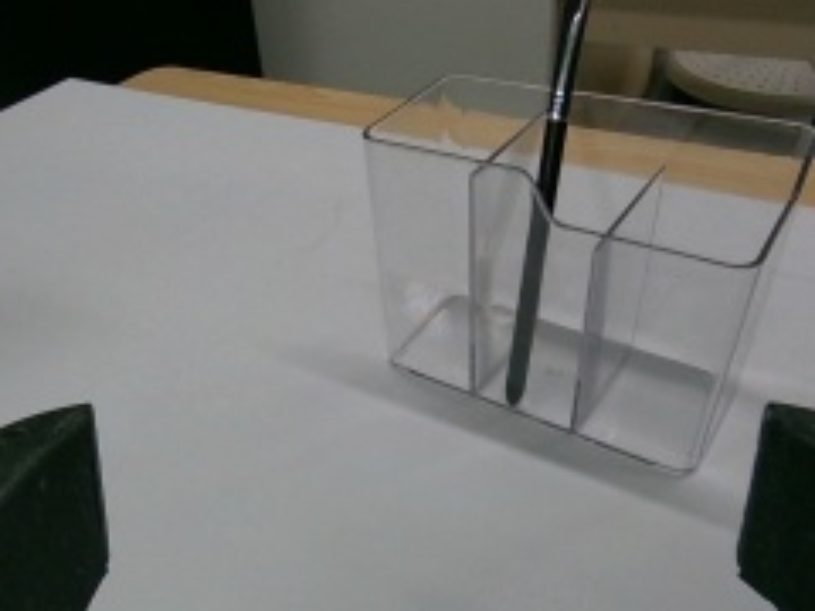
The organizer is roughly 5.0 inches across.
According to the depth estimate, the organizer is 9.7 inches from the camera.
